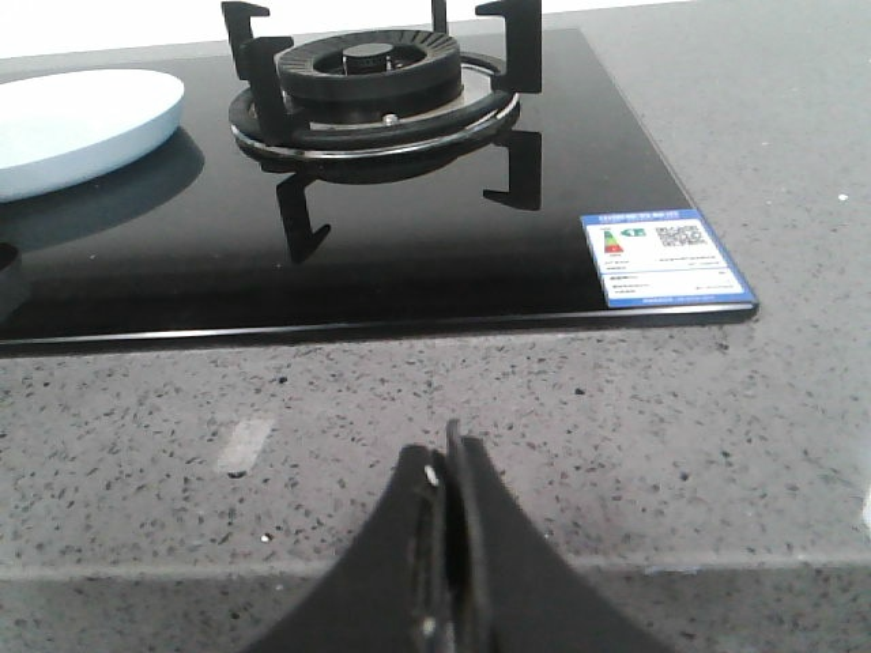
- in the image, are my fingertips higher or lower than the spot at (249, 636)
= Higher
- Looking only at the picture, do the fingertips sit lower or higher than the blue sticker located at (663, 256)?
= Lower
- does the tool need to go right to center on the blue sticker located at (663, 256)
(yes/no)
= Yes
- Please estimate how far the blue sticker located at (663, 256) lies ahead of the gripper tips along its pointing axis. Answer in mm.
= 137
